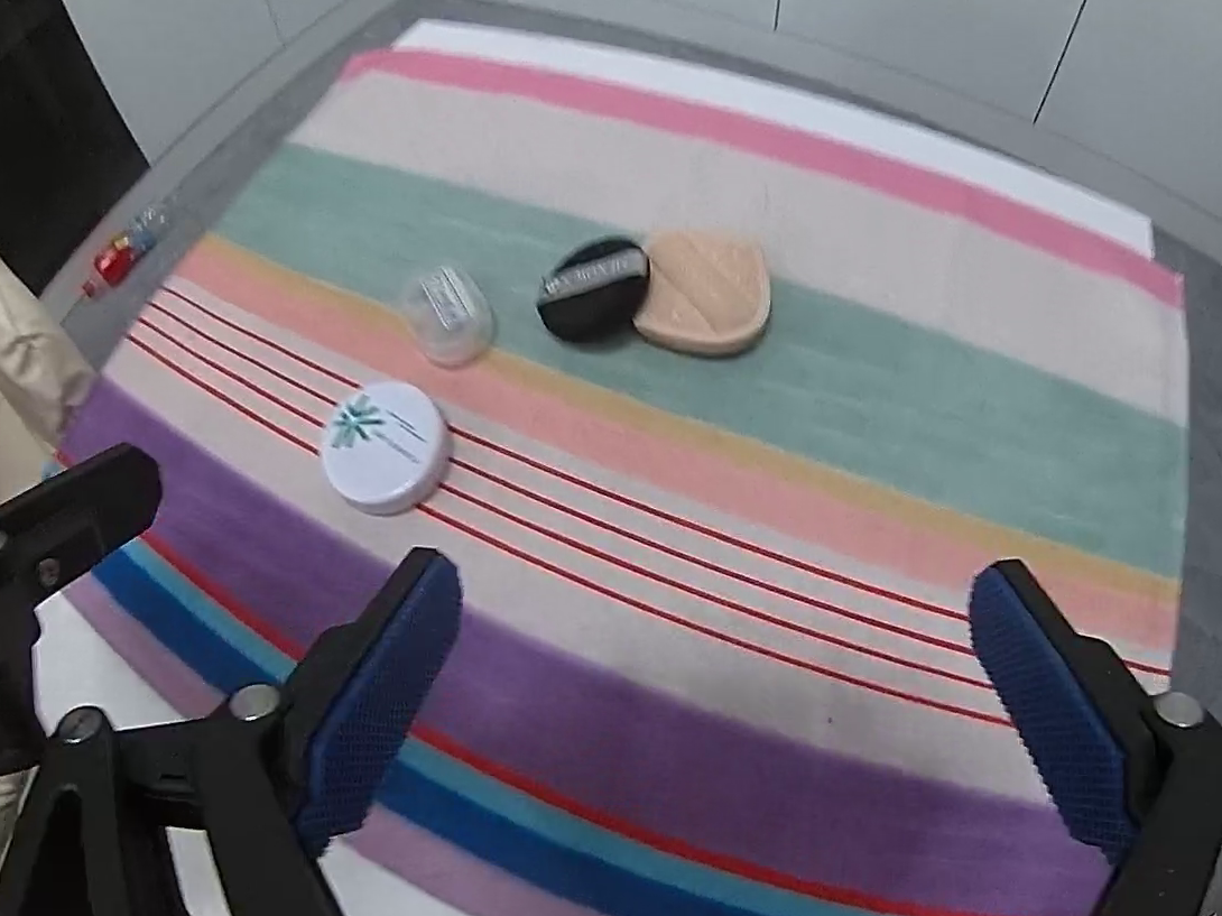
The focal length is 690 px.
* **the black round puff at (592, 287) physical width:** 54 mm.
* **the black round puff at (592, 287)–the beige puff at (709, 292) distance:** 51 mm.
